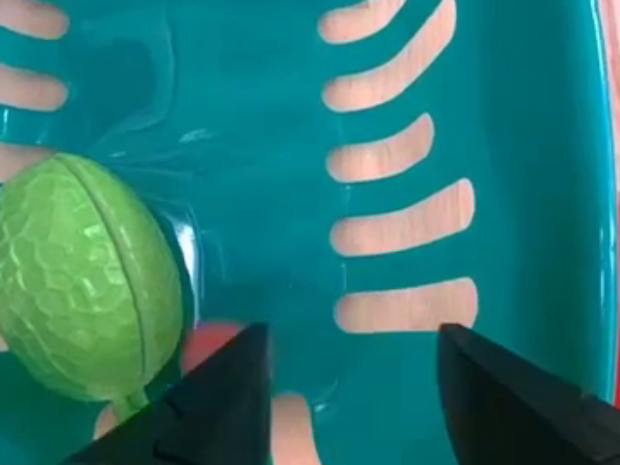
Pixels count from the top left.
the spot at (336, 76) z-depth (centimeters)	20.5
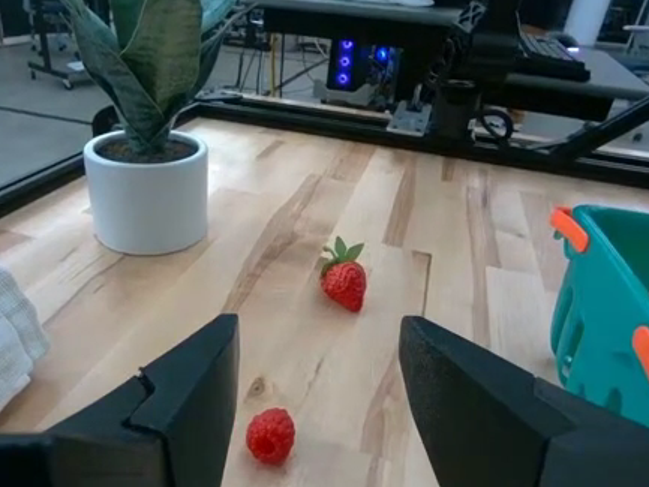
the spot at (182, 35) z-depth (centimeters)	32.4
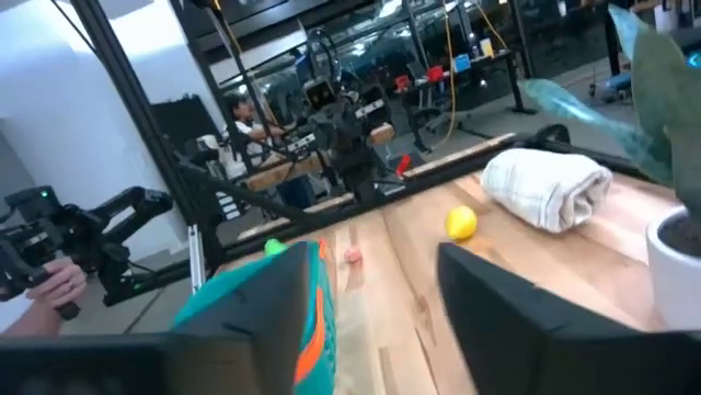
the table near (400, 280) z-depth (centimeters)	47.9
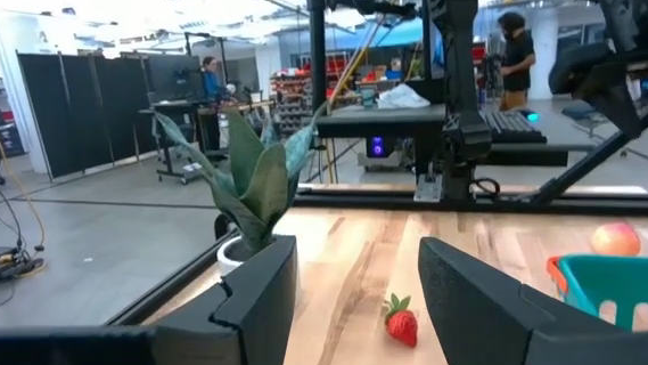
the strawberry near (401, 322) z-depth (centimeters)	38.6
